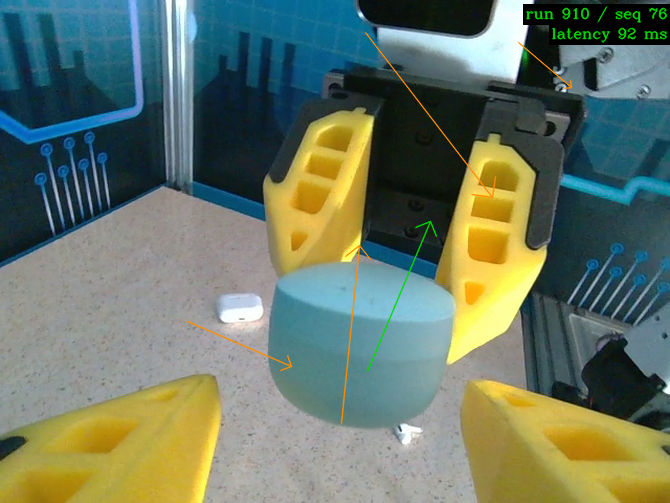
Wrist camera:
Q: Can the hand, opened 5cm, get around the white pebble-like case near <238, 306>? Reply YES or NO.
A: YES
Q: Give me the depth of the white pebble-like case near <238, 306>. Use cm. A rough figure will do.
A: 53cm
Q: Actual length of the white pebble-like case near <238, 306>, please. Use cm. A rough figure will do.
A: 6cm
